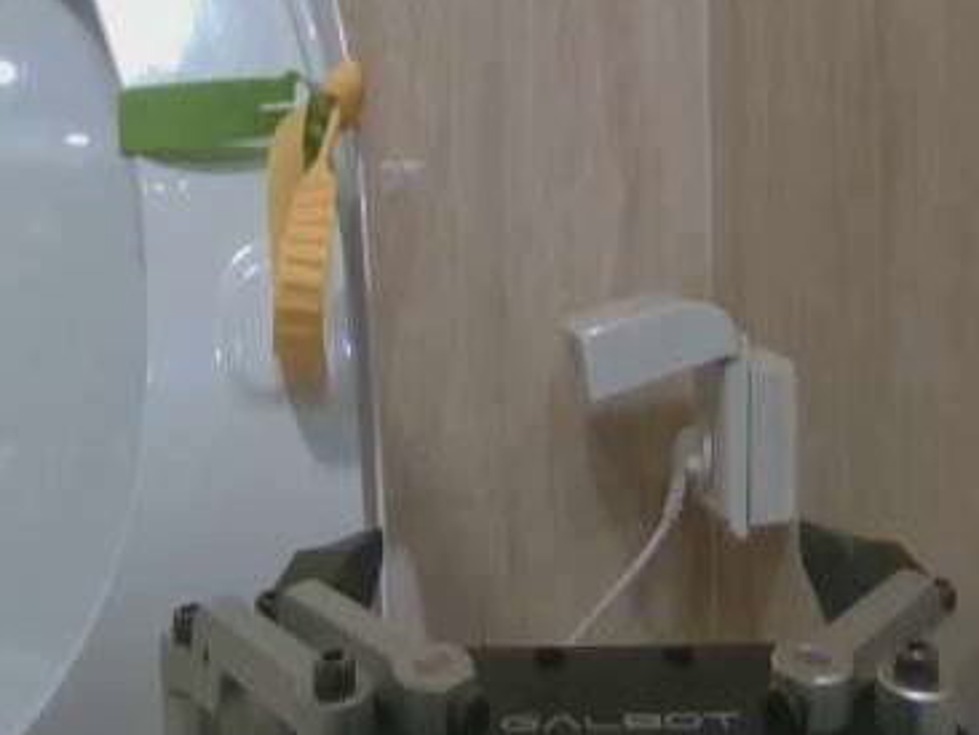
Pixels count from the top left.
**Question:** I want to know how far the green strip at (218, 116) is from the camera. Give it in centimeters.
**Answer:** It's roughly 34.2 cm from the lens.

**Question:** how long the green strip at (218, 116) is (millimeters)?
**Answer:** close to 68 mm

